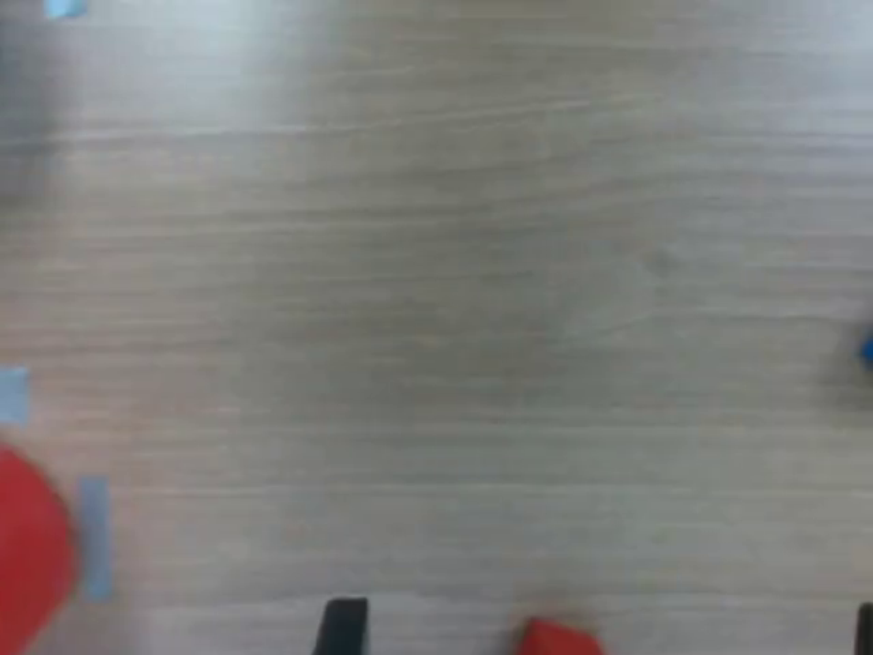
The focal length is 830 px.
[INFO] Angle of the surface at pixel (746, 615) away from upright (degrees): 90 degrees
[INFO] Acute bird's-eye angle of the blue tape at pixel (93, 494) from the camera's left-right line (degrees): 88 degrees
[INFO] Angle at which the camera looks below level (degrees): 80 degrees
